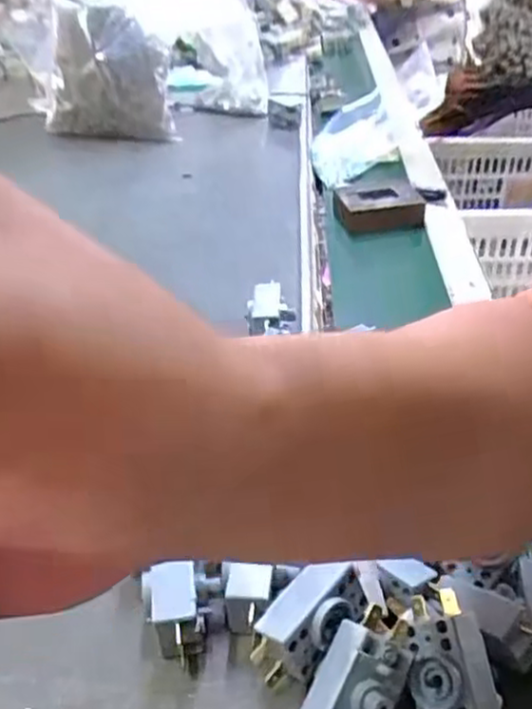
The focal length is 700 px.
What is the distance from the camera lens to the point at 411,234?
0.709m

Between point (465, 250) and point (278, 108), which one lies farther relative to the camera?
point (465, 250)

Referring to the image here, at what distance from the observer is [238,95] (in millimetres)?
907

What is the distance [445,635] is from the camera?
0.270 m

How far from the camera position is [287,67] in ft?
3.934

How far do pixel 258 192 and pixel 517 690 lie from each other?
519mm

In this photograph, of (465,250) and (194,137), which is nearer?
(194,137)

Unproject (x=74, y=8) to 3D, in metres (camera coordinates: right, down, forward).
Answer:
(-0.206, -0.370, 0.791)

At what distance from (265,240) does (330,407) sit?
1.682 ft

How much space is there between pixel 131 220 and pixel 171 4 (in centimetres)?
45.3

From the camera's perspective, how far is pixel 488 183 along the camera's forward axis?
137.4 centimetres

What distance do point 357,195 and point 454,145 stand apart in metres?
0.678

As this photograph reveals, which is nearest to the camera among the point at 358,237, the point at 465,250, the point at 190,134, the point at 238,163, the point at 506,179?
the point at 358,237

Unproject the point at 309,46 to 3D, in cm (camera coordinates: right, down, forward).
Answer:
(7.4, -52.5, 125.7)

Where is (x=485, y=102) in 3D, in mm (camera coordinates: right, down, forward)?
(398, -453, 1316)

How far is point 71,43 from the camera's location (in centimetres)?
80.4

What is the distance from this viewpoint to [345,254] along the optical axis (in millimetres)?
698

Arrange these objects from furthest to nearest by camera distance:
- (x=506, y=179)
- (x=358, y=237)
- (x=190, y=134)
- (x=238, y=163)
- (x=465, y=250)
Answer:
(x=506, y=179), (x=465, y=250), (x=190, y=134), (x=238, y=163), (x=358, y=237)

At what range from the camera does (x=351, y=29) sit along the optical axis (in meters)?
1.335

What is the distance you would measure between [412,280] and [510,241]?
0.413 m

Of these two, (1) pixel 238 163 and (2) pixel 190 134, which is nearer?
(1) pixel 238 163

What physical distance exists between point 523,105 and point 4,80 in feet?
2.919

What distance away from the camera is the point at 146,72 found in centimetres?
81.7
